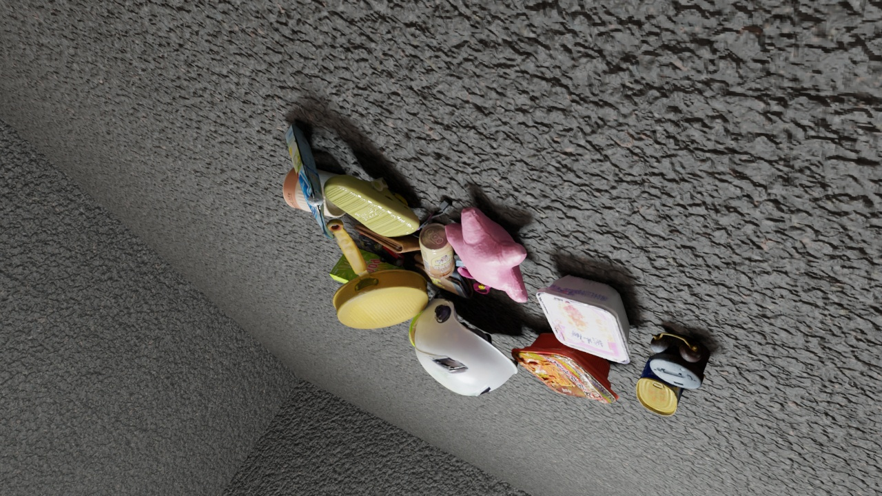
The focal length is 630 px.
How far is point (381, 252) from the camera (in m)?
1.262
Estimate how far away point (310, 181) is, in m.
1.050
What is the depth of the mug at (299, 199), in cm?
119.1
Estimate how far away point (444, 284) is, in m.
1.252
